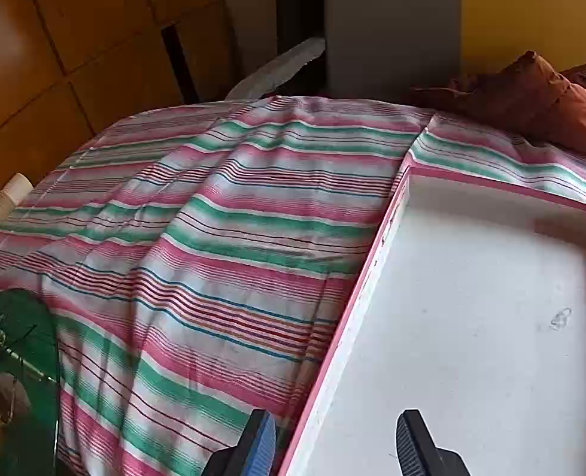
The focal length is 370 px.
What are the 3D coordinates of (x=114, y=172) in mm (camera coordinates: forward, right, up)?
(557, -295, 121)

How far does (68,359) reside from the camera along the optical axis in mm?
281

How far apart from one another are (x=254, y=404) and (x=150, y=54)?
3.812ft

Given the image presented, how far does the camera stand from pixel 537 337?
0.200 meters

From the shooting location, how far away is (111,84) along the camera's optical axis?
91.9cm

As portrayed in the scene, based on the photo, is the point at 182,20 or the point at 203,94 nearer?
the point at 182,20

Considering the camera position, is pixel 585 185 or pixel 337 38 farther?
pixel 337 38

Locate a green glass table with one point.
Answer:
[25, 381]

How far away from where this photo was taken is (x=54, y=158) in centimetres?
79.7

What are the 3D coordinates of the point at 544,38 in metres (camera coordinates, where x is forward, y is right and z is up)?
(0.667, 0.587, 0.550)

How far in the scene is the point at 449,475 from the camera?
6.8cm

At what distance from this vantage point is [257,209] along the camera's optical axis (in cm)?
37.3

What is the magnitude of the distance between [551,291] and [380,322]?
135 millimetres

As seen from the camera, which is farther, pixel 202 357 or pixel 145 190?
pixel 145 190

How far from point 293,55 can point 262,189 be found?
0.646m

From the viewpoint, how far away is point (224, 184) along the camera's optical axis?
0.415 meters

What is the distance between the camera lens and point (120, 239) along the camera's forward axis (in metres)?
0.402

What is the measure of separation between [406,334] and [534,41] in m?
0.905
